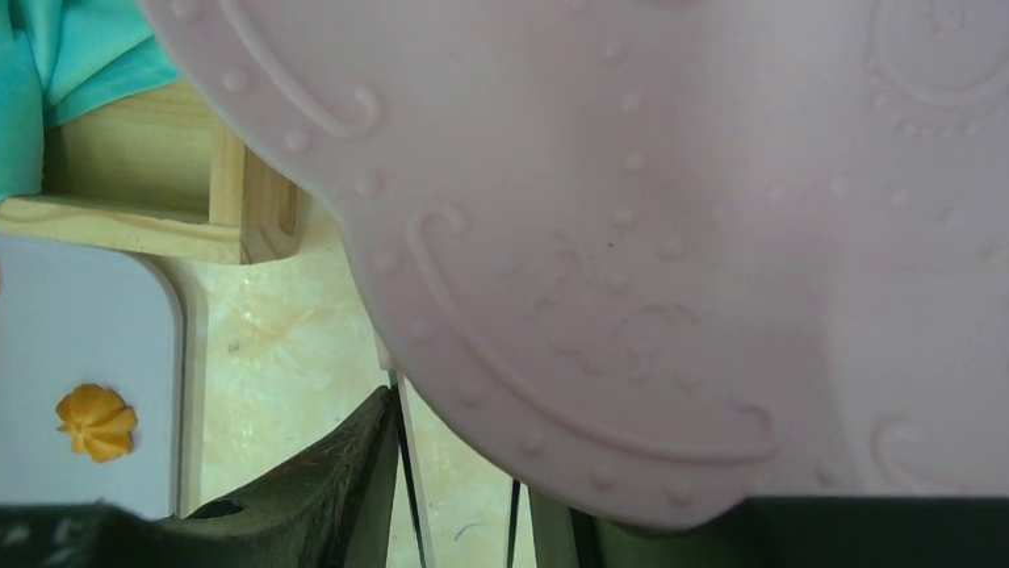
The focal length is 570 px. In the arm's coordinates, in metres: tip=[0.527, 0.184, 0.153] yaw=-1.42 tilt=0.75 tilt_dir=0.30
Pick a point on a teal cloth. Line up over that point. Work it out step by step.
Teal cloth: at (33, 59)
Where the gripper would land: (506, 327)
Gap right in the image ≈ -0.217 m
Gap up in the image ≈ 0.123 m
Image right, in the arm's axes = (cos(yaw), sin(yaw)) = (cos(-1.42), sin(-1.42)) = (0.150, -0.989)
Image up, in the arm's axes = (-sin(yaw), cos(yaw)) = (0.989, 0.150)
Move = gap right × image right + gap up × image up = -0.217 × (0.150, -0.989) + 0.123 × (0.989, 0.150) = (0.089, 0.233) m
Goal = tip + move = (0.527, 0.184) + (0.089, 0.233) = (0.616, 0.417) m
Distance to move = √(0.089² + 0.233²) = 0.249 m
Lined up before the move (within 0.02 m)? 0.249 ≥ 0.02, so no
